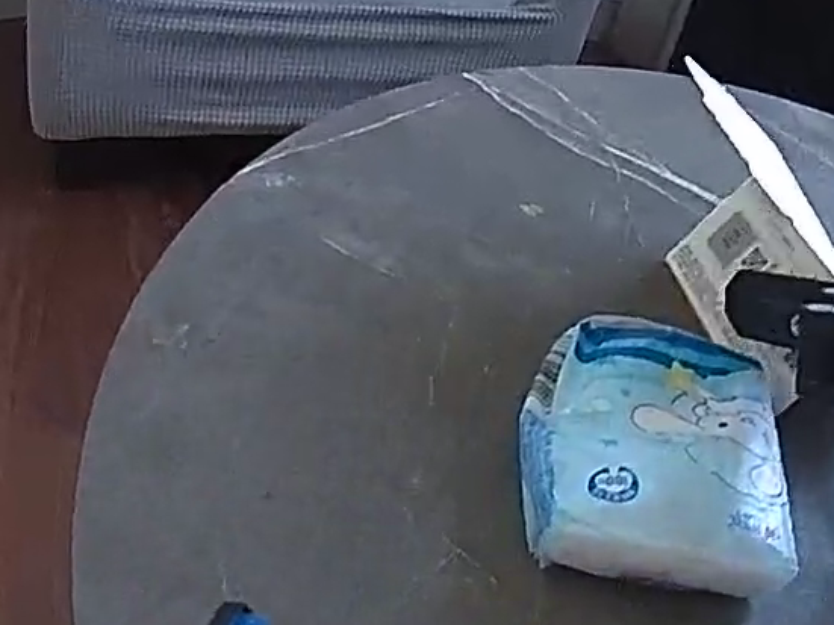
Does the soft pale-blue tissue pack at <653, 457> have a width below 4 cm? Yes or no? Answer: no
left or right: which way should the soft pale-blue tissue pack at <653, 457> move to be centred horizontally in the shot? Answer: left
